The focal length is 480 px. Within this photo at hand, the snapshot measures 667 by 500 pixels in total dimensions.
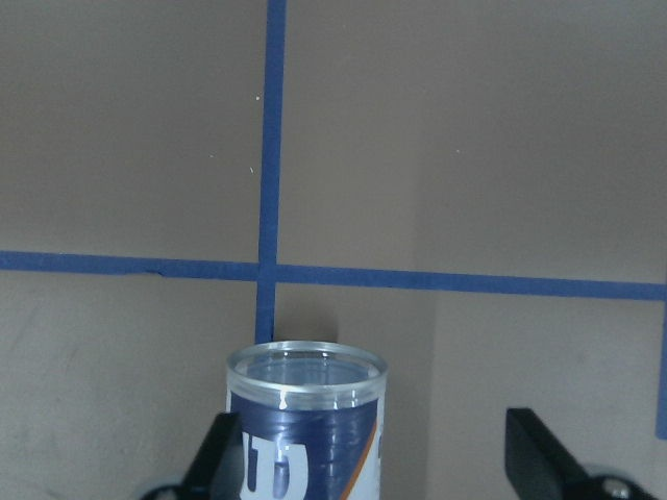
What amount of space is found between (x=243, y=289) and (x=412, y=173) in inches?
4.46

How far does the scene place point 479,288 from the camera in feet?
0.902

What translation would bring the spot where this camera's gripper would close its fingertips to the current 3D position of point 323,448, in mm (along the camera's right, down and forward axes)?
(-17, 20, 32)

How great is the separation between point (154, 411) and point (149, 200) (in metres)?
0.114

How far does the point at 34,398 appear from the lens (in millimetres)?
257

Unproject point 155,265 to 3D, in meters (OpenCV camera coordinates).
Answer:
(-0.096, 0.007, 0.260)

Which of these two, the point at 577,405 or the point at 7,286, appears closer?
the point at 7,286

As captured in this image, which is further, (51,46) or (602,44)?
(602,44)

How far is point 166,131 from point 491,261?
19.3 cm

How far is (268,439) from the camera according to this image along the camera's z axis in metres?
0.194

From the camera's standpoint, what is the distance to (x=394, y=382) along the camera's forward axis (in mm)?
271

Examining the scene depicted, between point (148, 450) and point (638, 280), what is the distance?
11.57 inches

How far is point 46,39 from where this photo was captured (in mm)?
253

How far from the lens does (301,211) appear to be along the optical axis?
266 mm

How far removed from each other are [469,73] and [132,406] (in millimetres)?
261

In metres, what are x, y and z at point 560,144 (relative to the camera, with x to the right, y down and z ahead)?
(0.129, -0.062, 0.277)

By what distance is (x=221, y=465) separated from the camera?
0.399ft

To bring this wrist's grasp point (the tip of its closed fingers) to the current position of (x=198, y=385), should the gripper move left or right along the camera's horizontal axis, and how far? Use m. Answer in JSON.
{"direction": "left", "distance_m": 0.086}

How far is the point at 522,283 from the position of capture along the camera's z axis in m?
0.276

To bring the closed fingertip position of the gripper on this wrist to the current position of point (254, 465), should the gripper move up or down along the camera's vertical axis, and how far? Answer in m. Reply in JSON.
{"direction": "down", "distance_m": 0.029}

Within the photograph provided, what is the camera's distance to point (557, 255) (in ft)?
0.912

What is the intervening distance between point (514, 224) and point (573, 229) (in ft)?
0.117

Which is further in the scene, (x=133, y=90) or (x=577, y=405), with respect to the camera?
(x=577, y=405)

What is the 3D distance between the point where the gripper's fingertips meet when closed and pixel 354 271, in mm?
118

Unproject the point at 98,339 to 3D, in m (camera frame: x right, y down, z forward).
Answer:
(-0.126, 0.047, 0.259)
